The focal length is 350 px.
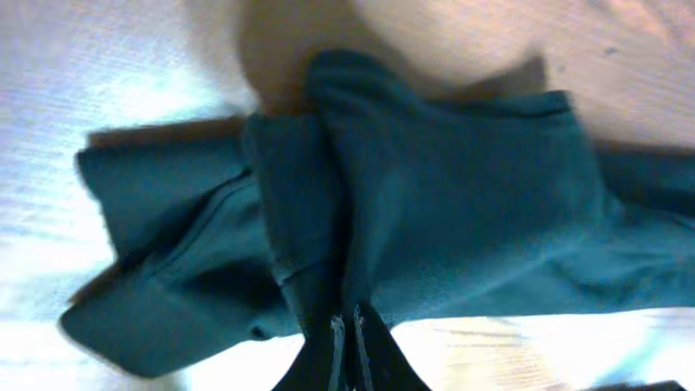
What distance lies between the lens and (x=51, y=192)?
0.525 feet

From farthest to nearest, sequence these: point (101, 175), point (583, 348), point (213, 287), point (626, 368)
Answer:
point (626, 368)
point (583, 348)
point (213, 287)
point (101, 175)

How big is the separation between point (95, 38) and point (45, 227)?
92 mm

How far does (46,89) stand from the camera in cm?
14.4

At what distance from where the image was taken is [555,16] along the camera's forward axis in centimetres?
20.3

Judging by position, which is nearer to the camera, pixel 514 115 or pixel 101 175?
pixel 101 175

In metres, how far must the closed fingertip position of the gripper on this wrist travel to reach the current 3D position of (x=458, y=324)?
0.233

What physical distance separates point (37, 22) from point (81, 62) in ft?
0.058

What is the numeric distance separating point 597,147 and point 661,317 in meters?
0.301

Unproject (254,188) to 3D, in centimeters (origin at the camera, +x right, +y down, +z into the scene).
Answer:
(-4.6, -0.4, 16.8)

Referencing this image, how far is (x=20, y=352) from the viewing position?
187mm

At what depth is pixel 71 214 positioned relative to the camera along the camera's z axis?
166 millimetres

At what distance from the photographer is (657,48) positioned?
0.780ft

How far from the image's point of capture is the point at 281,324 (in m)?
0.197

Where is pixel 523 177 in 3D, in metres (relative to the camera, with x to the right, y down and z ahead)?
(0.106, -0.011, 0.215)

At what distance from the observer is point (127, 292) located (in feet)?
0.554

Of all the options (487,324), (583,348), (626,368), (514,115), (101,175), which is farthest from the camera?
(626,368)

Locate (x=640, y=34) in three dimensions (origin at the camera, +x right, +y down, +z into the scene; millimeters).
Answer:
(189, -106, 228)

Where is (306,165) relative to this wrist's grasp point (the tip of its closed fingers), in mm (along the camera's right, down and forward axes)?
(-20, -48, 73)

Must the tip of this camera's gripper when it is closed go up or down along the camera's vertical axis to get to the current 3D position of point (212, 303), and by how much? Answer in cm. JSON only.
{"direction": "down", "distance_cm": 2.2}

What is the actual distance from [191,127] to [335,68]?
74mm

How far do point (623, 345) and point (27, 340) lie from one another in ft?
1.820

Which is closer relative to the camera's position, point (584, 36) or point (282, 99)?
point (282, 99)

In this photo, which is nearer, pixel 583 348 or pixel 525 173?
pixel 525 173

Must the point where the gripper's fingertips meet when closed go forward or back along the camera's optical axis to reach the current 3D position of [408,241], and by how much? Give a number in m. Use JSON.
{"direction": "forward", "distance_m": 0.091}

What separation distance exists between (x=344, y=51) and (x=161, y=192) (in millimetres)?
110

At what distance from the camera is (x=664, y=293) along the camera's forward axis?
347mm
